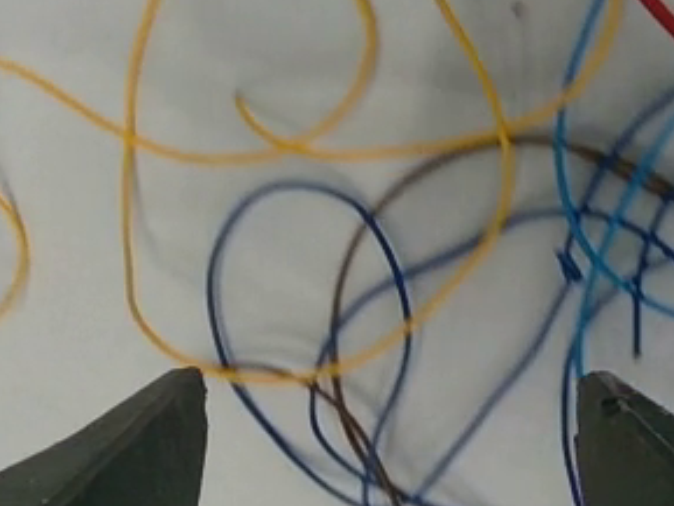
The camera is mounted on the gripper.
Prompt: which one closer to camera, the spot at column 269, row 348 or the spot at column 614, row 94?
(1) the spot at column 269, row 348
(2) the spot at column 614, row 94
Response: 2

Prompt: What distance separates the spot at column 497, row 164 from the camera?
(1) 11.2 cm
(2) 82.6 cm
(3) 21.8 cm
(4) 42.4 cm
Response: 3

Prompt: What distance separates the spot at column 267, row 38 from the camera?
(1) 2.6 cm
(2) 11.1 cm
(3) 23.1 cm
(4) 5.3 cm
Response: 3

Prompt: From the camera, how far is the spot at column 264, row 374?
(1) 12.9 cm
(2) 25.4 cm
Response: 2

